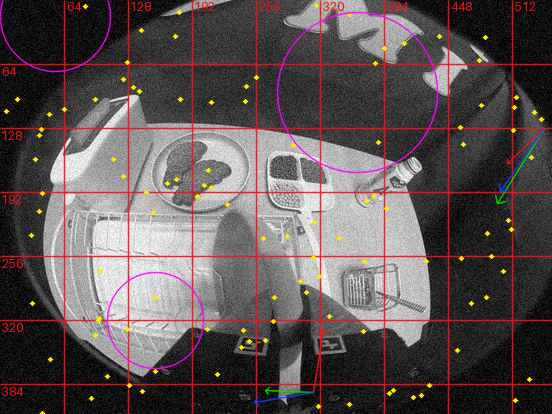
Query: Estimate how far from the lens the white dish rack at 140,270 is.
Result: 24.6 cm
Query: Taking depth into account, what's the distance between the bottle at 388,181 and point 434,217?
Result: 69.4 cm
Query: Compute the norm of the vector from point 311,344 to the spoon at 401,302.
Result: 30.4 cm
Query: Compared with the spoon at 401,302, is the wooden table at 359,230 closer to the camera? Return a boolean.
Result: false
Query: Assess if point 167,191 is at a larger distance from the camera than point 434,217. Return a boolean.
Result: false
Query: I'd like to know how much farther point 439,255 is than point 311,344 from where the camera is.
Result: 60.7 cm
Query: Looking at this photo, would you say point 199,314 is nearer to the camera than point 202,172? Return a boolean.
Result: true
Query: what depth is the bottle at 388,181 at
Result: 36.6 cm
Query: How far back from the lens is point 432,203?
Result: 72.4 cm
